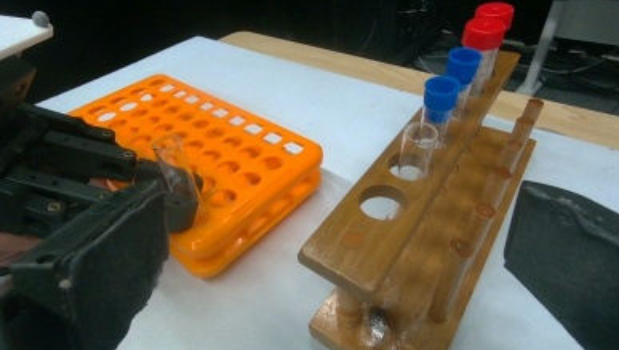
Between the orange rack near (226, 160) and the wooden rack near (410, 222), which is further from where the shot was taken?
The orange rack, it's more distant.
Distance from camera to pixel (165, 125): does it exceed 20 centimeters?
Yes.
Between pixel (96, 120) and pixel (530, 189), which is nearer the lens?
It looks like pixel (530, 189) is nearer.
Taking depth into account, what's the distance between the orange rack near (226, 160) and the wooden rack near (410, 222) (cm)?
I'd say 15.1 centimeters.
